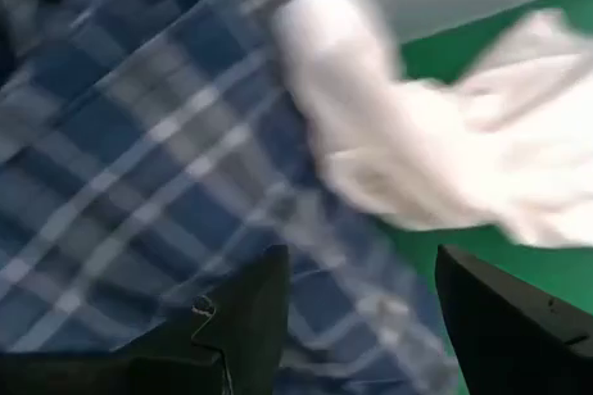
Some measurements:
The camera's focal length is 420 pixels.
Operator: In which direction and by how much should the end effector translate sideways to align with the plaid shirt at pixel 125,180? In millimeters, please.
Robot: Should be 83 mm to the left.
